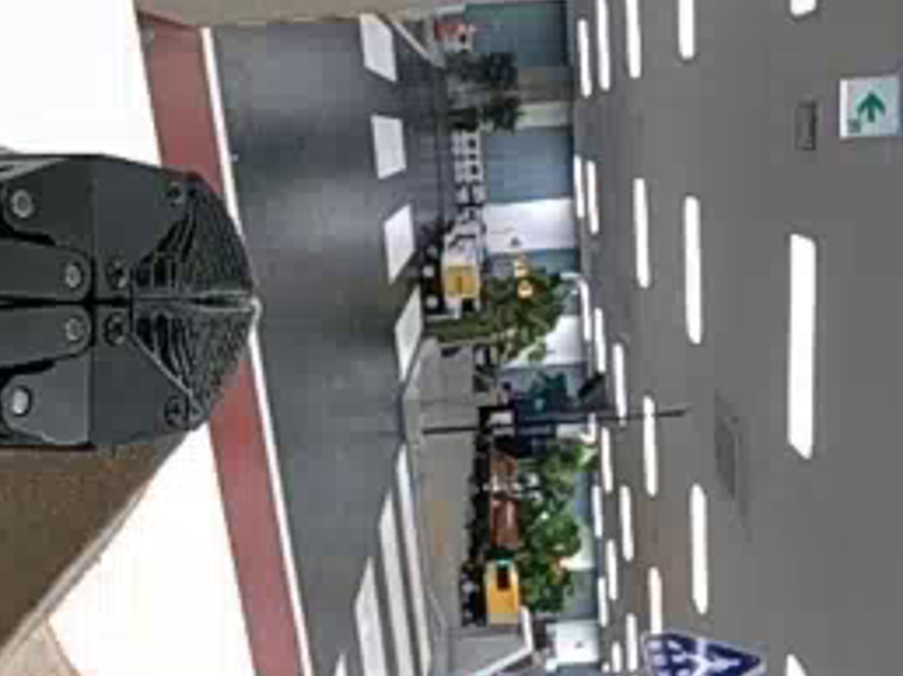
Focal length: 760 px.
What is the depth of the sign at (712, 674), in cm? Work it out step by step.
Actual size ≈ 48.7 cm
Opposite edges: (649, 674), (764, 674)
Size in the image = 764 - 649 = 115 px
Distance from the camera = focal length × actual size / size in the image = 760 × 48.7 / 115 = 321.8 cm
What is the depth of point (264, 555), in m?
3.178
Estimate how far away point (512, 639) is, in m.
7.229
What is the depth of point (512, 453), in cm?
1172.7
